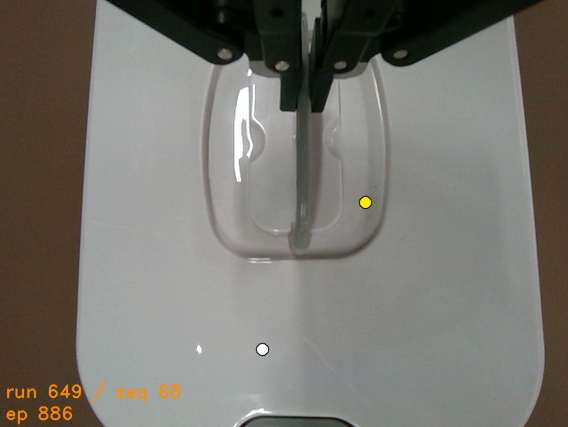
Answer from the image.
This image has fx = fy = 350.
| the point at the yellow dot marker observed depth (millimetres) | 173 |
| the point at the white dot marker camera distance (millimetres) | 166 |
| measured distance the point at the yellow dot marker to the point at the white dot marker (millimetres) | 88 |
